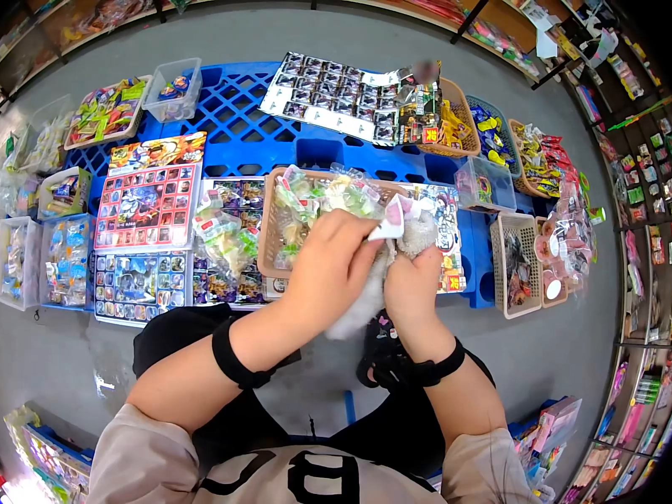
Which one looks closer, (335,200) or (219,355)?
(219,355)

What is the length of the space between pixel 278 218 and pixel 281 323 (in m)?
0.419

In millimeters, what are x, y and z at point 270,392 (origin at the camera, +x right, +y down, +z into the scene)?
(-192, 425, 679)

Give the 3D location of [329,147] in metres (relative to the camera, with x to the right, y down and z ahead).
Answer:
(-0.017, -0.314, 0.731)

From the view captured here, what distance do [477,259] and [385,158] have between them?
16.96 inches

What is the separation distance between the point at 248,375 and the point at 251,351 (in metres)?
0.030

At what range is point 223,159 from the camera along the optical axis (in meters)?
0.628

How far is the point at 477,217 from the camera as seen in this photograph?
29.91 inches

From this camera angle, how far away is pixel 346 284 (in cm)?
21.9

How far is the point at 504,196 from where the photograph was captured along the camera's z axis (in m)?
0.793

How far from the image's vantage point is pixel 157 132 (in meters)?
0.586

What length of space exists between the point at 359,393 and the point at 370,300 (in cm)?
61.4

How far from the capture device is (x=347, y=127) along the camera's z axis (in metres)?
0.714

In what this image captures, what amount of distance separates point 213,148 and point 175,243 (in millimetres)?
290

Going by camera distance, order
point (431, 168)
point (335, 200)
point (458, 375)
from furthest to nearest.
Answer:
point (431, 168), point (335, 200), point (458, 375)

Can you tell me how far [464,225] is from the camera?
0.745 metres

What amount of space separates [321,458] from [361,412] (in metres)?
0.541

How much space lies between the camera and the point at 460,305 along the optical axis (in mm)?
839

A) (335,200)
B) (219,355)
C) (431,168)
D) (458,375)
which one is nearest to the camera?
(219,355)

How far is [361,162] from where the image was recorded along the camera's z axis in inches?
28.44

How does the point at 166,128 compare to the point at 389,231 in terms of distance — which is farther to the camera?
the point at 166,128

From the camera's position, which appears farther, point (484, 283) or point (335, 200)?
point (484, 283)

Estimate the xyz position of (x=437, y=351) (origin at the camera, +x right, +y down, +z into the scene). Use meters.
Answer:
(0.108, 0.103, 0.241)
